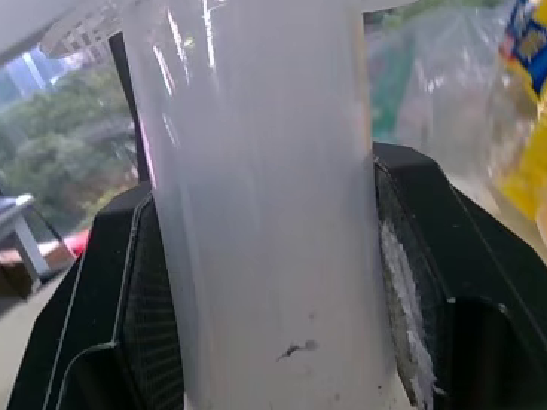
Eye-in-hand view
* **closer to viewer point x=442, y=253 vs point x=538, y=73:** Point x=442, y=253.
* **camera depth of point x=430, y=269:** 2.6 inches.
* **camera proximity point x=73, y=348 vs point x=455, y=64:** Point x=73, y=348.
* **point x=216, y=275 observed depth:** 3.2 inches.
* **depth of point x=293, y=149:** 3.1 inches.
